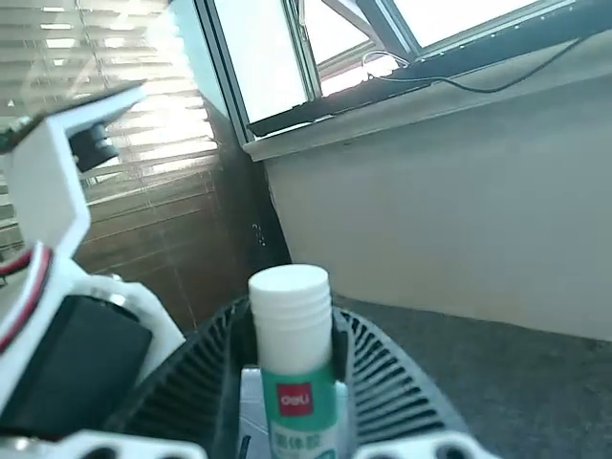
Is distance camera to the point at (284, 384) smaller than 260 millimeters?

Yes.

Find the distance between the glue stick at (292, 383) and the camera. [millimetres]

114 millimeters.

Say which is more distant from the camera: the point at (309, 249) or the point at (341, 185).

The point at (309, 249).

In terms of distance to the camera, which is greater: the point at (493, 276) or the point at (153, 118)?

The point at (153, 118).

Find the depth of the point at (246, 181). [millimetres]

648 millimeters.

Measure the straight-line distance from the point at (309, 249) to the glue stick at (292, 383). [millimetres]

584 millimeters.

